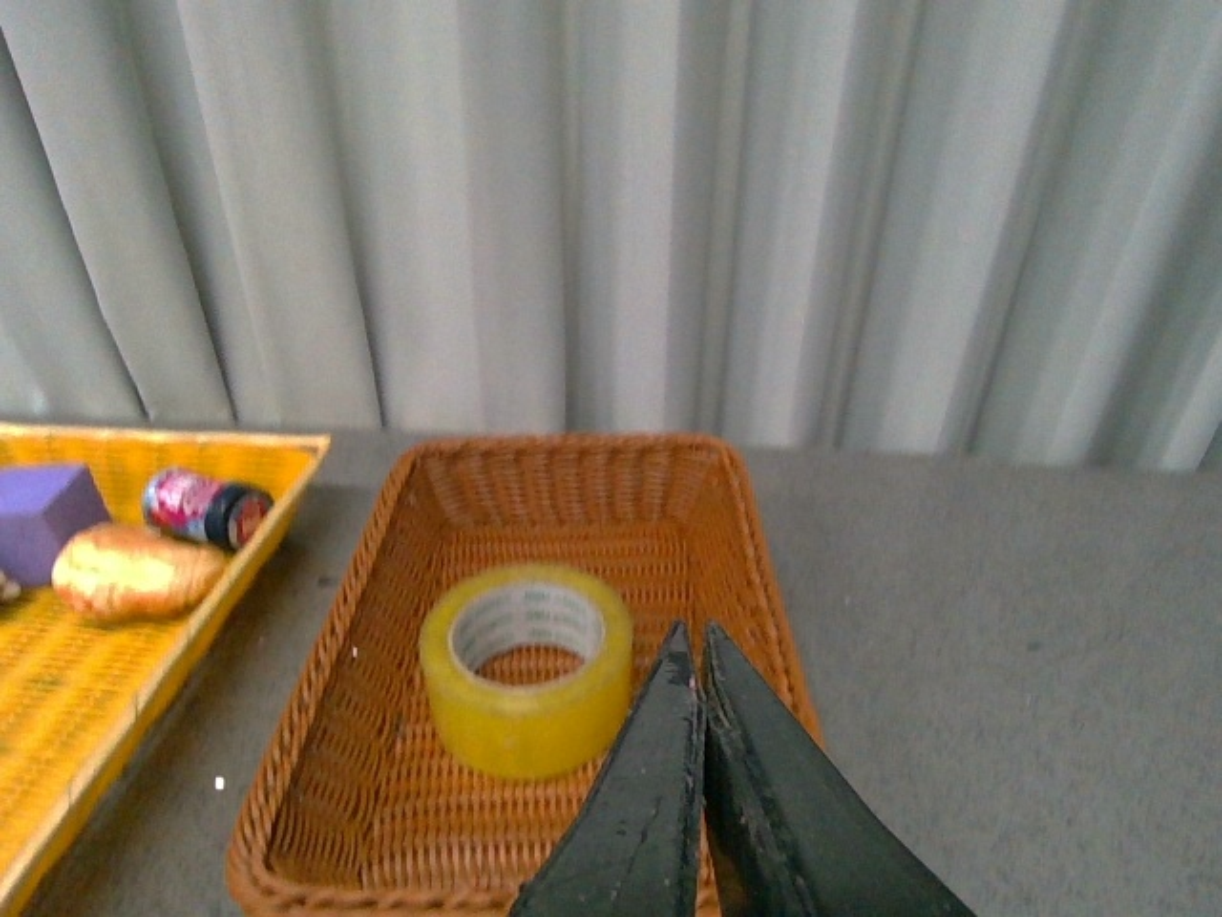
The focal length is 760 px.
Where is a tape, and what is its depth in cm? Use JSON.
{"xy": [510, 730], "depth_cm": 35.5}
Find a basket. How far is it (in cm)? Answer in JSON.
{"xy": [363, 820], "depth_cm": 35.7}
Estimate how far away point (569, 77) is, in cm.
56.9
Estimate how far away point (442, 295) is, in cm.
64.4
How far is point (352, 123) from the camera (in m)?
0.59
